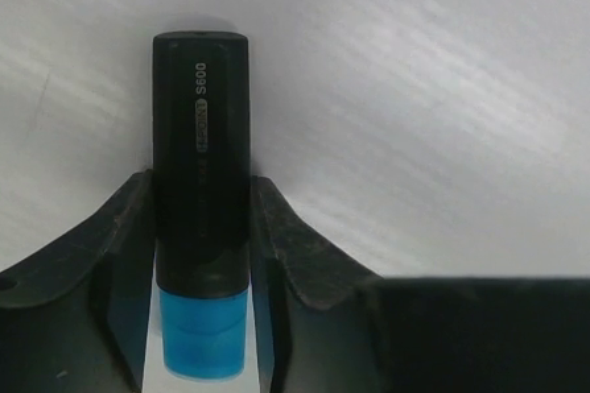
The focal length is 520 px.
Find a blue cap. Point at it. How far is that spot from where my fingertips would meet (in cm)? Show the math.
Where the fingertips would meet: pixel (203, 185), depth: about 14.9 cm
Blue cap: pixel (203, 331), depth: about 14.1 cm
Forward = object depth - fingertip depth = 14.1 - 14.9 = -0.8 cm
Right of the fingertips: about 0.0 cm
Down from the fingertips: about 3.9 cm
Distance = sqrt(forward^2 + right^2 + down^2) = sqrt((-0.8)^2 + 0.0^2 + 3.9^2) = 4.0 cm
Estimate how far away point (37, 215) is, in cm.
15.3
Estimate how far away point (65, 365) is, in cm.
6.2
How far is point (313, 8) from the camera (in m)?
0.131
